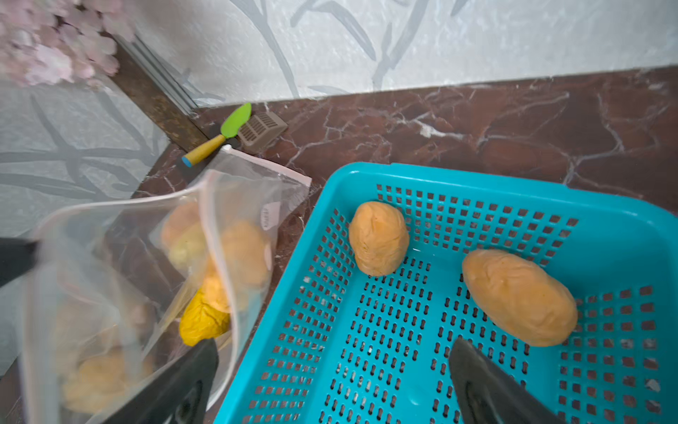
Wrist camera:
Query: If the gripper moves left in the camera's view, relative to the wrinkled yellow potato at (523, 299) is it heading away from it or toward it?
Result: Away from it.
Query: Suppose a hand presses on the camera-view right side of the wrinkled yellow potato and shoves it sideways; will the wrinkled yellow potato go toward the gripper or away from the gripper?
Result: Toward the gripper.
